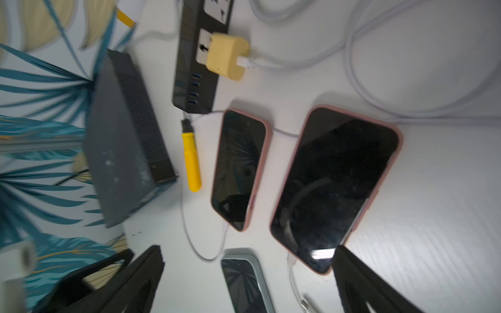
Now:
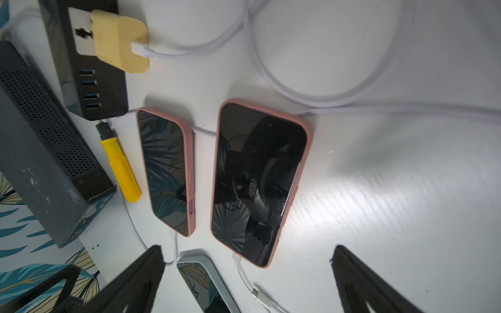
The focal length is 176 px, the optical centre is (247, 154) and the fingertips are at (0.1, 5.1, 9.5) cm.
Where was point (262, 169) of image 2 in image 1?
[342, 170]
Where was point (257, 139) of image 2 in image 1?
[343, 141]
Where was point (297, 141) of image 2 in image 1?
[388, 144]
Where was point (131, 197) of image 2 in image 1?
[193, 187]
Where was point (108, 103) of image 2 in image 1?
[202, 102]
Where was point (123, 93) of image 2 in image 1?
[212, 96]
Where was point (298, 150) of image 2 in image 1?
[386, 153]
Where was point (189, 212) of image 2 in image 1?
[249, 207]
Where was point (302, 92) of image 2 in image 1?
[393, 104]
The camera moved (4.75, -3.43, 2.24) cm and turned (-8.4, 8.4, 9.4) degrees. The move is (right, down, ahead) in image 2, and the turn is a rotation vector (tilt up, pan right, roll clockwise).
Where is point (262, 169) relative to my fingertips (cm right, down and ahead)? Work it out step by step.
Same point in image 1: (342, 170)
Lens distortion: small
Without the rotation = (342, 170) rotated by (8.4, -8.4, -9.4) degrees = (310, 131)
Parallax in x = 310 - 262 = 48 px
Pixels from centre = 310 - 247 = 63 px
Depth = (focal length × move right - pixels from centre × move ahead) / parallax = (176 × 4.75 - 63 × 2.24) / 48 = (836 - 141.12) / 48 = 694.88 / 48 = 14.5 cm
Right of the camera = (x - centre x) × depth / focal length = (262 - 247) × 14.5 / 176 = 1.2 cm
Down from the camera = (y - centre y) × depth / focal length = (169 - 154) × 14.5 / 176 = 1.2 cm
From the fingertips = (right, down, depth) - fingertips = (1.2, 1.2, 14.5) - (0.1, 5.1, 9.5) = (1.1, -3.9, 5.0) cm
Would the fingertips close on that exact spot? no
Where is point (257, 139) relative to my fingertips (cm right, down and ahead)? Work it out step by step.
Same point in image 1: (343, 141)
Lens distortion: small
Without the rotation = (343, 141) rotated by (8.4, -8.4, -9.4) degrees = (309, 103)
Parallax in x = 309 - 257 = 52 px
Pixels from centre = 309 - 247 = 62 px
Depth = (focal length × move right - pixels from centre × move ahead) / parallax = (176 × 4.75 - 62 × 2.24) / 52 = (836 - 138.88) / 52 = 697.12 / 52 = 13.4 cm
Right of the camera = (x - centre x) × depth / focal length = (257 - 247) × 13.4 / 176 = 0.8 cm
Down from the camera = (y - centre y) × depth / focal length = (139 - 154) × 13.4 / 176 = -1.1 cm
From the fingertips = (right, down, depth) - fingertips = (0.8, -1.1, 13.4) - (0.1, 5.1, 9.5) = (0.7, -6.2, 3.9) cm
Would the fingertips close on that exact spot? no
